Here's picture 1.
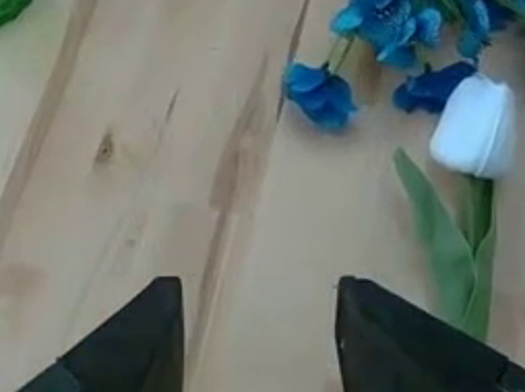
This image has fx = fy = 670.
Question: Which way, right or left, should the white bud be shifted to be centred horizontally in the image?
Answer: left

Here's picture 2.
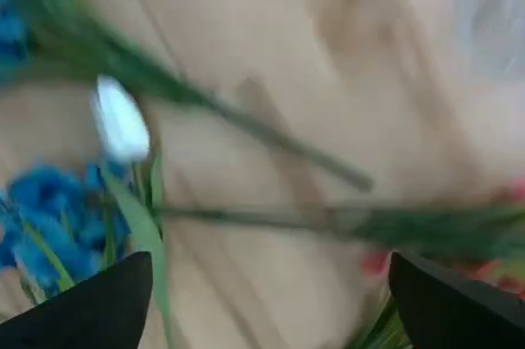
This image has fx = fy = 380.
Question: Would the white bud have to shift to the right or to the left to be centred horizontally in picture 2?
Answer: right

